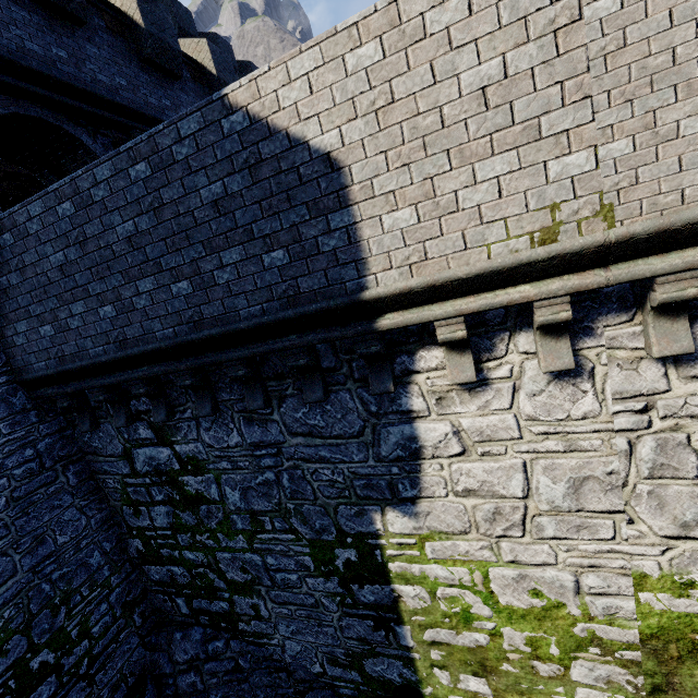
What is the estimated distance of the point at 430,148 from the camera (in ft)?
10.9

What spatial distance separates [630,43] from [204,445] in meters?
7.06

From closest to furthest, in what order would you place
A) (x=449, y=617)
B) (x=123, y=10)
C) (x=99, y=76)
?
(x=449, y=617)
(x=99, y=76)
(x=123, y=10)

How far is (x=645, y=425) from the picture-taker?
12.6 ft

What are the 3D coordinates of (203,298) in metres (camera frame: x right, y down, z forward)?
(-1.92, -0.67, 4.61)

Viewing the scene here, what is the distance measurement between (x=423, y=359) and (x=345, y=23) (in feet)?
11.5

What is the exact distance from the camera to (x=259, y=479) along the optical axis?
5.89 metres

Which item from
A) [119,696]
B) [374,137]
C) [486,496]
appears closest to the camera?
[374,137]

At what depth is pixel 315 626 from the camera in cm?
647

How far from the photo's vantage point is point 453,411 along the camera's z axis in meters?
4.49

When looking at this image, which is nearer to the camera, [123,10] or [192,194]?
[192,194]

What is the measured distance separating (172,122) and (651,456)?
6657 millimetres

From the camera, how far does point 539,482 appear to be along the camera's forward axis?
4391mm

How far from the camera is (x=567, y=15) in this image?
109 inches

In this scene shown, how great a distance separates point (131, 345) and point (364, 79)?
4674mm

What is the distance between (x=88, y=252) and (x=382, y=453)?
5.11 m

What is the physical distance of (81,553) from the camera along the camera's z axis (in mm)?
6910

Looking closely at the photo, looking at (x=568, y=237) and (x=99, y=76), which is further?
(x=99, y=76)

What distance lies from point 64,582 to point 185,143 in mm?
8049

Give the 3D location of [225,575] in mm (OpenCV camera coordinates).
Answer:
(-2445, 4471, 6895)

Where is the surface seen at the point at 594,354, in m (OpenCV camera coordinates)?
(2.68, 0.07, 3.80)

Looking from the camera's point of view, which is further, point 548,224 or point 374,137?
point 374,137

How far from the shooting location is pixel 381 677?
6297 millimetres
